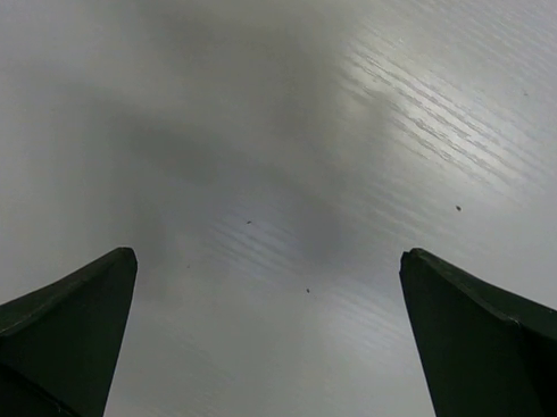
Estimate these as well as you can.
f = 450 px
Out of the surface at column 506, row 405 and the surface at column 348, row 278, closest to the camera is the surface at column 506, row 405.
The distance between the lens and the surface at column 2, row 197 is 213 millimeters.
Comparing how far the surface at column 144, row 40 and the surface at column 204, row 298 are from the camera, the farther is the surface at column 204, row 298.
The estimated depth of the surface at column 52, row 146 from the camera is 204 millimeters.
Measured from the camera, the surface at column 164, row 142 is 199 millimeters away.
